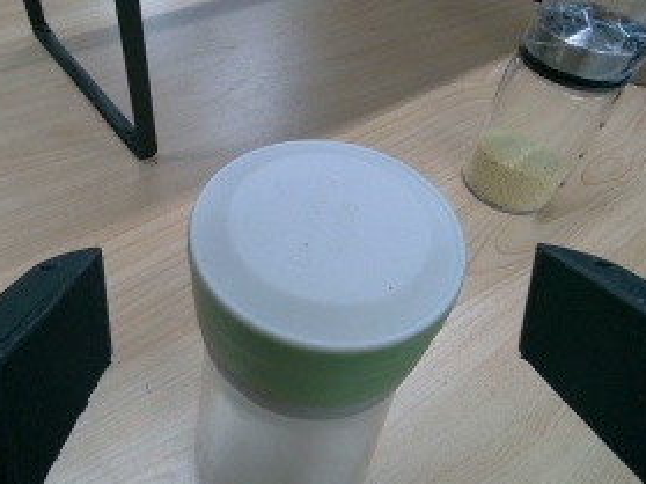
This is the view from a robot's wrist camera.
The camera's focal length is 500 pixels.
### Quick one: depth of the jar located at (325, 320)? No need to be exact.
5in, roughly.

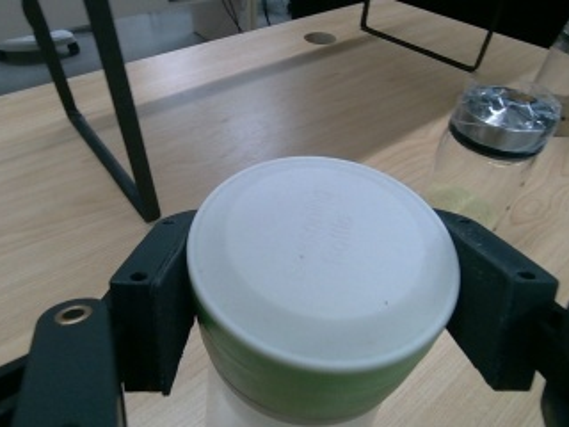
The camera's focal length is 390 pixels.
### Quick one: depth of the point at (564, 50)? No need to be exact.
17in, roughly.

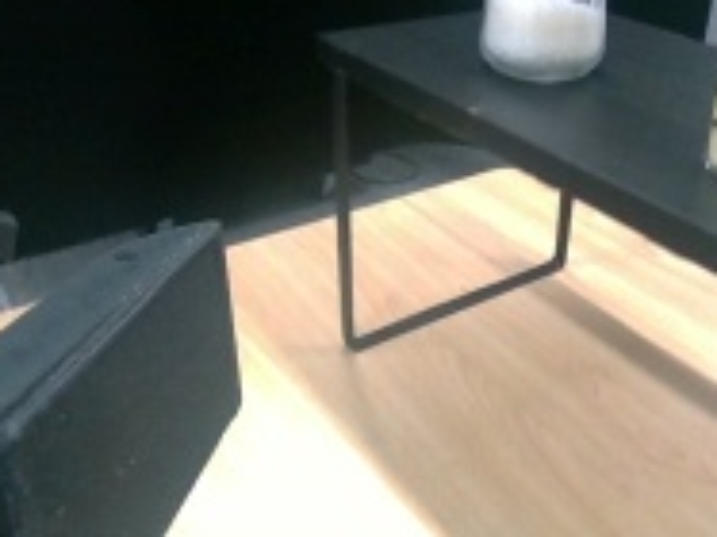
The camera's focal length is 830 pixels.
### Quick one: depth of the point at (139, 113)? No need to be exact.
53in, roughly.

